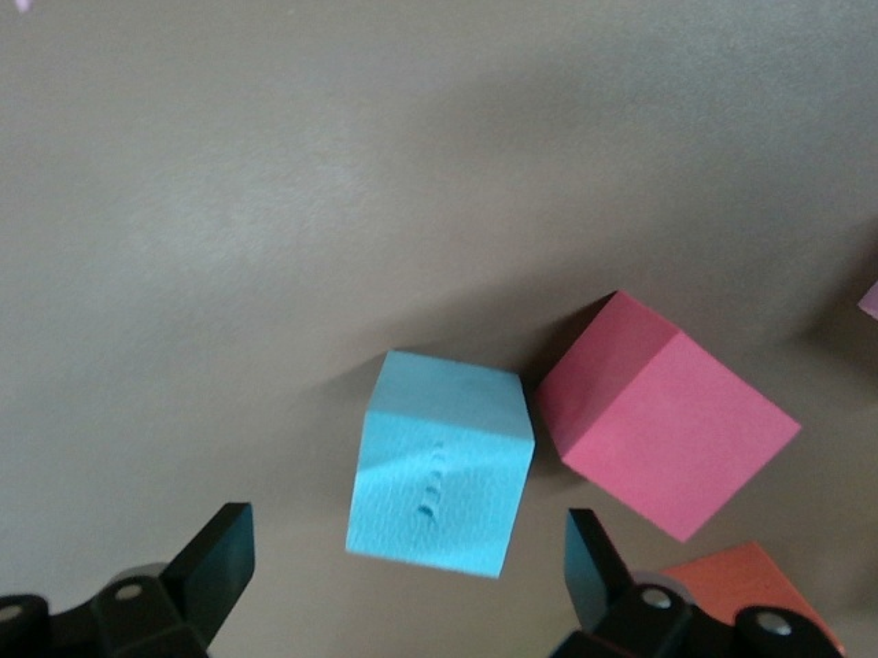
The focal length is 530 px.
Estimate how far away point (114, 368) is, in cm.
24.0
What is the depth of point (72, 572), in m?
0.276
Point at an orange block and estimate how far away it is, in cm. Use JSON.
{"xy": [727, 581], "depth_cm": 25.2}
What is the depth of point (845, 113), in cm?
20.6
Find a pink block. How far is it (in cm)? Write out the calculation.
Pixel: (648, 417)
Edge pixels: (567, 352), (738, 488)
Size in the image = √((738 − 567)² + (488 − 352)²) = 218 px
Real size ≈ 8.1 cm
Distance from the camera = focal length × real size / size in the image = 530 × 8.1 / 218 = 19.7 cm
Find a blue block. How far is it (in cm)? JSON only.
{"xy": [446, 448], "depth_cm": 18.3}
